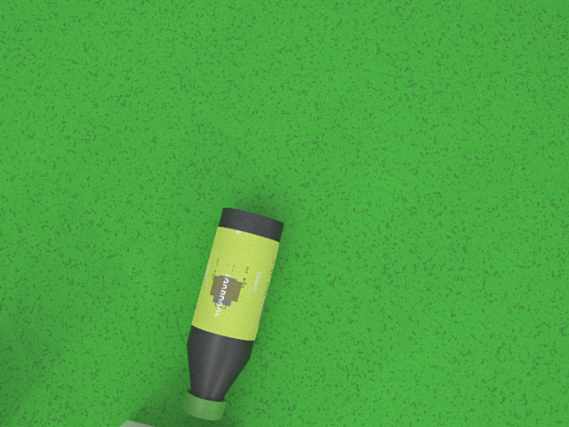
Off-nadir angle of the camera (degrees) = 7°
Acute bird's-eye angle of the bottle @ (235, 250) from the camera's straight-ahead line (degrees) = 13°
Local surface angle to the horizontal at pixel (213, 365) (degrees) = 21°
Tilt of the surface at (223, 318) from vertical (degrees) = 90°
